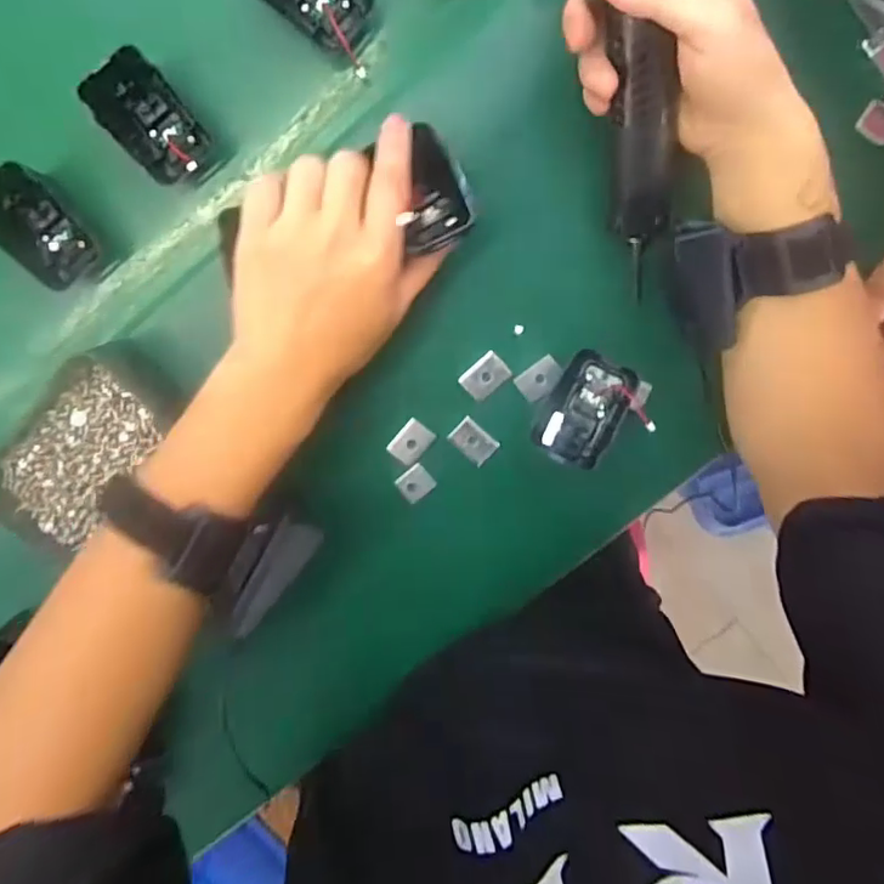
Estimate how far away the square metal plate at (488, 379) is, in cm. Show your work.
Opposite edges: (467, 393), (503, 361)
Physical span ≈ 3.0 cm
Span in pixels = √((503 - 467)² + (393 - 361)²) = 48 px
Focal length ≈ 690 px
Distance from the camera = focal length · physical span / span in pixels = 690 · 3.0 / 48 = 43.1 cm
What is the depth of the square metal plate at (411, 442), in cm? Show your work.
Opposite edges: (424, 425), (396, 460)
Physical span ≈ 2.8 cm
Span in pixels = √((424 - 396)² + (460 - 425)²) = 45 px
Distance from the camera = focal length · physical span / span in pixels = 690 · 2.8 / 45 = 42.9 cm
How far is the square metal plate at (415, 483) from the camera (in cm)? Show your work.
Opposite edges: (401, 495), (428, 472)
Physical span ≈ 2.3 cm
Span in pixels = √((428 - 401)² + (495 - 472)²) = 35 px
Distance from the camera = focal length · physical span / span in pixels = 690 · 2.3 / 35 = 45.3 cm
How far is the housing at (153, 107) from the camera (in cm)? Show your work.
Opposite edges: (102, 63), (203, 177)
Physical span ≈ 8.7 cm
Span in pixels = √((203 - 102)² + (177 - 63)²) = 152 px
Distance from the camera = focal length · physical span / span in pixels = 690 · 8.7 / 152 = 39.5 cm
